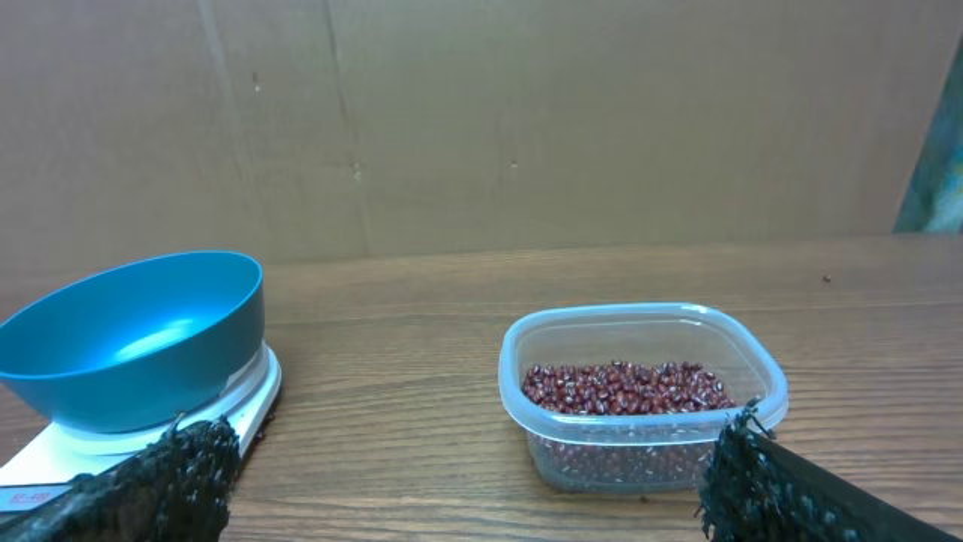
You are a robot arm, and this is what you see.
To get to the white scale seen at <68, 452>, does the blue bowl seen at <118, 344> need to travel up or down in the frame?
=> down
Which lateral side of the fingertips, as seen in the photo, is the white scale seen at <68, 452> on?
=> left
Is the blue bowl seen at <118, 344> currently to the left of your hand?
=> Yes
